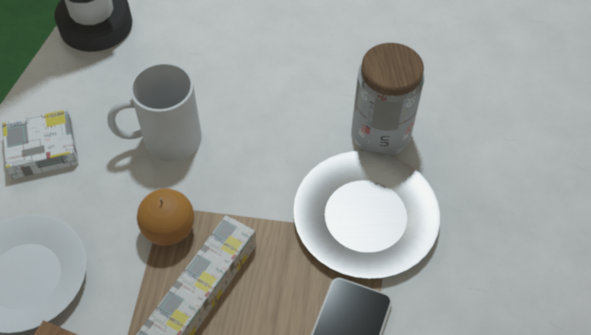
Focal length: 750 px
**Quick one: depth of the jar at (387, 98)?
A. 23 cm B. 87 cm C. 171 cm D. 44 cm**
B

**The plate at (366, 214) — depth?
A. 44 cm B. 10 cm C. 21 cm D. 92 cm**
D

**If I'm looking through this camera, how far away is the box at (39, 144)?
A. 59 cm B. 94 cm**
B

